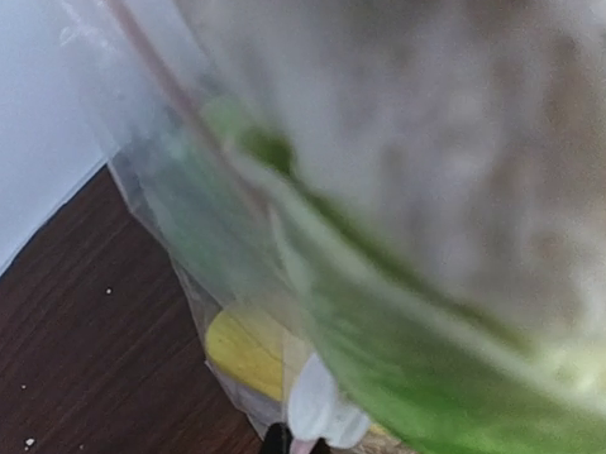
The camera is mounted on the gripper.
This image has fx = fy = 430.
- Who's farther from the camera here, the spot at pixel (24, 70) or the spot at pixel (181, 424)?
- The spot at pixel (24, 70).
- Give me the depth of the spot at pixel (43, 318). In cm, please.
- 31.1 cm.
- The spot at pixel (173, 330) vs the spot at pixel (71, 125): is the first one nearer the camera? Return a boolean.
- True
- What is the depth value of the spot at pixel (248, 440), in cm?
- 22.7 cm.
